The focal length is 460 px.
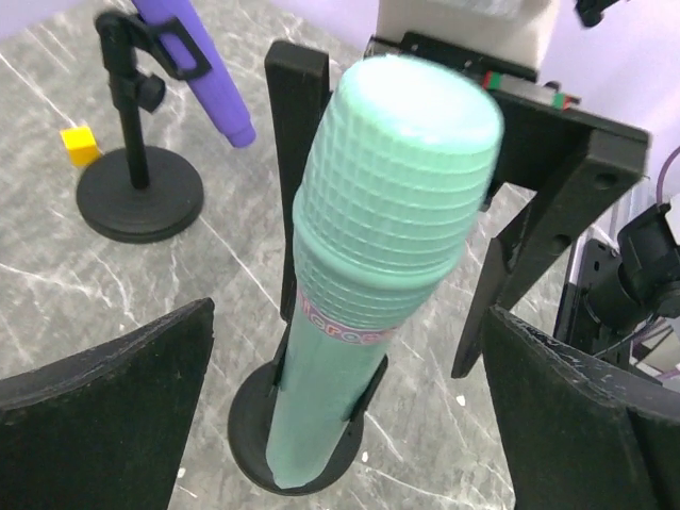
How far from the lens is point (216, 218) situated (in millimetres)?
474

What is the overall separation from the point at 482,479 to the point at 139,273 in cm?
35.3

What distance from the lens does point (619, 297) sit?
45.3 centimetres

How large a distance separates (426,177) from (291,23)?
2.257ft

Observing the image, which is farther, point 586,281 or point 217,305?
point 586,281

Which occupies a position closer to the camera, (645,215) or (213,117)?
(213,117)

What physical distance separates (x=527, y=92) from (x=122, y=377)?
14.7cm

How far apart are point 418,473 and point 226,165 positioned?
14.39 inches

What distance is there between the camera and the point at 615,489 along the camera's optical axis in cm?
6.7

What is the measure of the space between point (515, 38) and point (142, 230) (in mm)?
376

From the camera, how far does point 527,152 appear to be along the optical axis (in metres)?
0.171

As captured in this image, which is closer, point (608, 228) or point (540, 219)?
point (540, 219)

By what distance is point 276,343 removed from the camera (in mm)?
416

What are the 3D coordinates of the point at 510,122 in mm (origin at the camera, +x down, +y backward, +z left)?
(-47, -160, -61)

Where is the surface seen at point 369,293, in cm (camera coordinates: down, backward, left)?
(0.9, -11.0, -0.7)

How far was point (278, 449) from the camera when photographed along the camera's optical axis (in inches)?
8.41

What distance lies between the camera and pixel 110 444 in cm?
9.2

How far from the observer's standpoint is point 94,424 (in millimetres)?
87

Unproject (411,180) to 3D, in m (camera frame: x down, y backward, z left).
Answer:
(-0.015, -0.090, -0.014)

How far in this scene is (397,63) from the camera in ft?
0.329

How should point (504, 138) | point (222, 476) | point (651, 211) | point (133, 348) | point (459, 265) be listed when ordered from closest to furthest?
point (133, 348) → point (504, 138) → point (222, 476) → point (651, 211) → point (459, 265)

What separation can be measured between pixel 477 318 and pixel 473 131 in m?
0.134

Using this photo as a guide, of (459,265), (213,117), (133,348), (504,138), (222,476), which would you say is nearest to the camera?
(133,348)
